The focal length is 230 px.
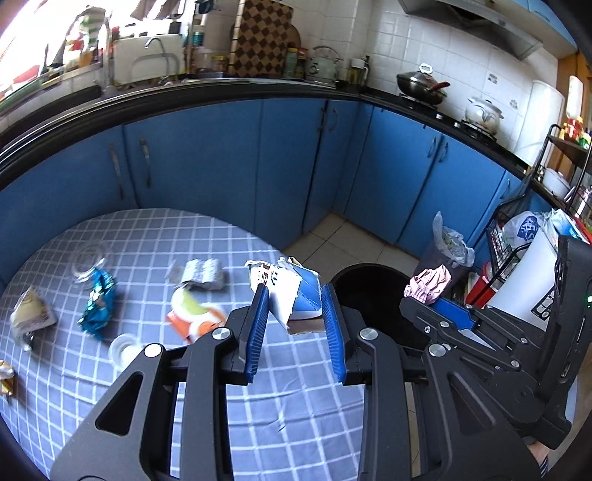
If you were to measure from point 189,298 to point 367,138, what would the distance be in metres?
1.18

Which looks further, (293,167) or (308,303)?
(293,167)

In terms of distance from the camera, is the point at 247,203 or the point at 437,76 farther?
the point at 437,76

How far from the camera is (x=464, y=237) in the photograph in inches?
39.24

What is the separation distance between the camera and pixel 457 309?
144 millimetres

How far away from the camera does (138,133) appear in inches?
12.54

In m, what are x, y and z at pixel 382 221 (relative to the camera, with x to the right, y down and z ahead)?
(0.511, -0.098, 1.278)

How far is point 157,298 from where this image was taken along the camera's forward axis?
221 millimetres

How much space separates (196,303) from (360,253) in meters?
1.17

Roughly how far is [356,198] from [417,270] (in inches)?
21.68

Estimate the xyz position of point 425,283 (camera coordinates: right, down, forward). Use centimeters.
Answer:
(11.0, 3.9, 16.8)

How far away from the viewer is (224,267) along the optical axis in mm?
273

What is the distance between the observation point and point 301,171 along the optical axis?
0.90 meters

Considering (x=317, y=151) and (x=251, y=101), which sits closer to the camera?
(x=251, y=101)

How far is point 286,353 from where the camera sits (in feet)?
0.67

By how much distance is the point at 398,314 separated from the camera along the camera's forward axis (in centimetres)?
43.5

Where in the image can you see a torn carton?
(292, 292)

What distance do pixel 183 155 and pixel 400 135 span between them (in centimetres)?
99.7
